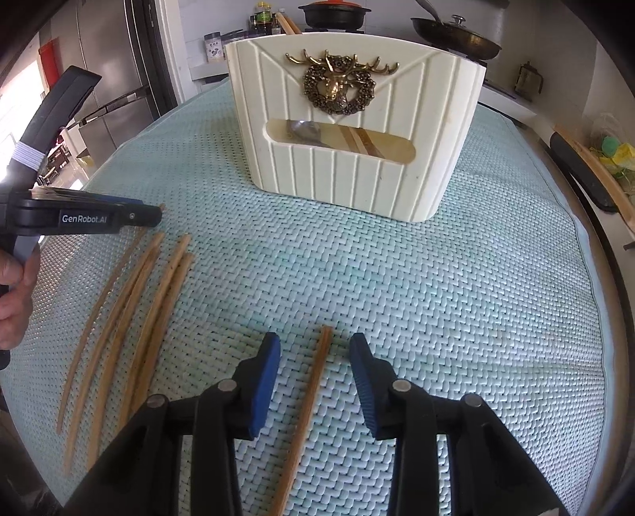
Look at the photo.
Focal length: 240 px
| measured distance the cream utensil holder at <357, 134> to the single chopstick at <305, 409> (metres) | 0.153 |
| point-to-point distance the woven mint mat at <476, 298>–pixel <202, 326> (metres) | 0.176 |
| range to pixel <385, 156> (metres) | 0.132 |
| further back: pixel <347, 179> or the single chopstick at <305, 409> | pixel <347, 179> |
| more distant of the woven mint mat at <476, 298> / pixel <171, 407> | woven mint mat at <476, 298> |
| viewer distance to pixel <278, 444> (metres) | 0.099 |
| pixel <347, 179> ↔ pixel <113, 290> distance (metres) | 0.200 |
